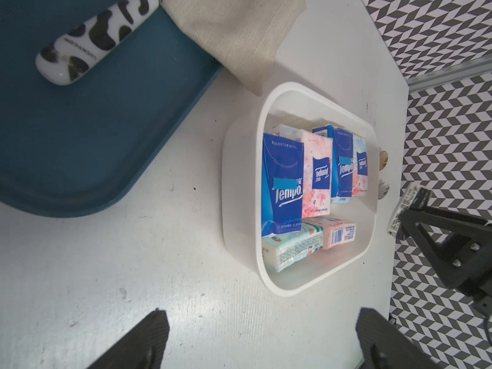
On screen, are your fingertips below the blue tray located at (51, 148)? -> yep
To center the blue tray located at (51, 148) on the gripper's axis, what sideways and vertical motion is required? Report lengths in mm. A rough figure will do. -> 111 millimetres left; 57 millimetres up
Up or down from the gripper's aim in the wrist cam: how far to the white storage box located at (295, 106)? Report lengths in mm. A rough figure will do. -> 69 millimetres up
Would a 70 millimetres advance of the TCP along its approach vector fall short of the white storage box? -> yep
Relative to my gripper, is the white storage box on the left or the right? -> right
